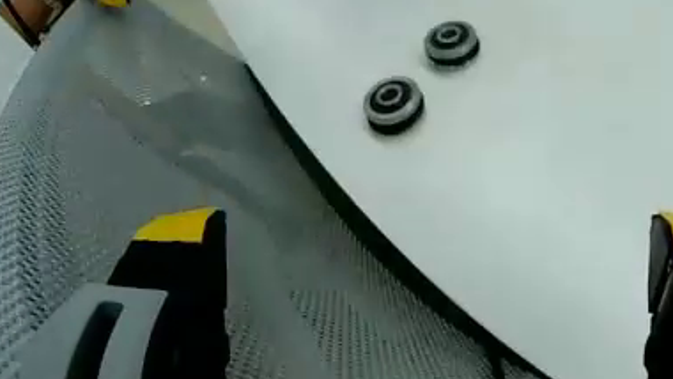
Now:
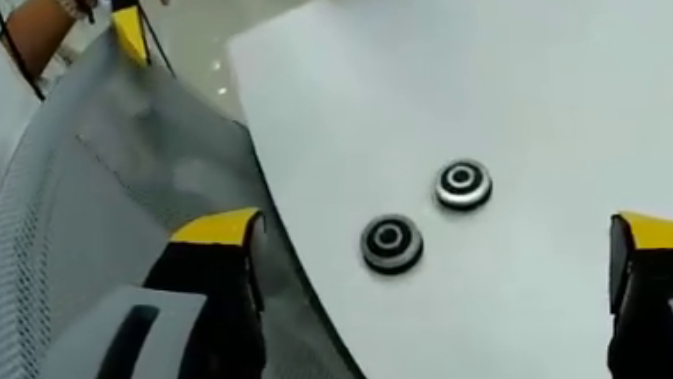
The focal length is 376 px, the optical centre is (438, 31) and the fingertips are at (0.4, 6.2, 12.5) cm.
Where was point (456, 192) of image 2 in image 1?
[445, 47]
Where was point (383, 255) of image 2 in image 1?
[385, 112]
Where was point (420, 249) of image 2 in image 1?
[421, 104]
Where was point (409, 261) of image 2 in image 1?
[411, 115]
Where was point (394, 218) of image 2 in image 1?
[393, 80]
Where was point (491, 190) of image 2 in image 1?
[478, 45]
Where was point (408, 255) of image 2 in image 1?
[409, 110]
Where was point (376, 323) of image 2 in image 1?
[388, 184]
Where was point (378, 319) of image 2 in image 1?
[390, 180]
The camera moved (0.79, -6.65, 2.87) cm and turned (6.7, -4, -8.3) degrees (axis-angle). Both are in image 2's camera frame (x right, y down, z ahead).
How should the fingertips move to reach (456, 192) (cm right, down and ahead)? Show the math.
In image 1: (445, 47)
Lens distortion: too large to triangulate
Estimated depth ~ 25.0 cm
Right of the camera ~ 1.2 cm
Down from the camera ~ 11.4 cm
Offset = (right, down, depth) - fingertips = (1.2, 11.4, 25.0) - (0.4, 6.2, 12.5) = (0.8, 5.2, 12.5) cm
Is that point where the fingertips would close? no
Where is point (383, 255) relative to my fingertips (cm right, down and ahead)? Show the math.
In image 1: (385, 112)
Lens distortion: too large to triangulate
Estimated depth ~ 21.3 cm
Right of the camera ~ -3.6 cm
Down from the camera ~ 14.7 cm
Offset = (right, down, depth) - fingertips = (-3.6, 14.7, 21.3) - (0.4, 6.2, 12.5) = (-4.0, 8.5, 8.8) cm
Is that point where the fingertips would close? no
